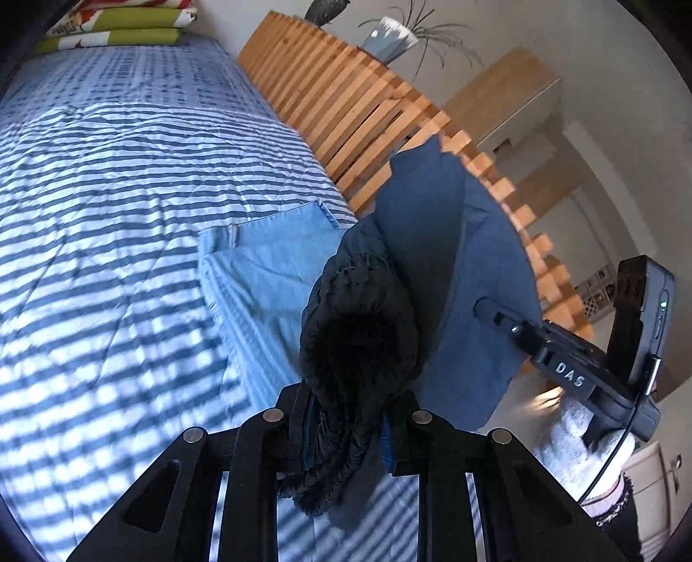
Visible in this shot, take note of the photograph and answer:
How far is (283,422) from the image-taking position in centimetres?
7.2

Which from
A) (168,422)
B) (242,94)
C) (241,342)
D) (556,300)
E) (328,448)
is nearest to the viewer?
(328,448)

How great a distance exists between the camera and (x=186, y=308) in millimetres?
204

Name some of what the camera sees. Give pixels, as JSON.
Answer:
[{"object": "striped bedspread", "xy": [108, 195]}, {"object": "pants", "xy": [437, 268]}]

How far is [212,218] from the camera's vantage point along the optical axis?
0.266 m

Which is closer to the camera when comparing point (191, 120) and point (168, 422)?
point (168, 422)

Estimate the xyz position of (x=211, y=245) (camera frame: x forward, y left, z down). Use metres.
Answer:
(0.240, 0.132, -0.049)

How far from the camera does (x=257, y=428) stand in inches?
2.64

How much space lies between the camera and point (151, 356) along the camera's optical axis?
0.164 metres

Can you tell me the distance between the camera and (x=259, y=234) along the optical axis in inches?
11.31

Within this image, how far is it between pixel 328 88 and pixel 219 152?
0.923ft

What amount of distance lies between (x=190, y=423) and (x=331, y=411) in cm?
14.6

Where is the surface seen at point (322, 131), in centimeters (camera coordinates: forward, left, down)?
(46.5, 4.5, -32.9)

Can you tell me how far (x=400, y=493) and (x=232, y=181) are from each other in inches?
17.22

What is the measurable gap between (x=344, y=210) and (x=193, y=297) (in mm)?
288

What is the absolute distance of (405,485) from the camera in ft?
0.792

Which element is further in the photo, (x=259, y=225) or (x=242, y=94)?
(x=242, y=94)

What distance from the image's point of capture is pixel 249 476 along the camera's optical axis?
1.91 inches
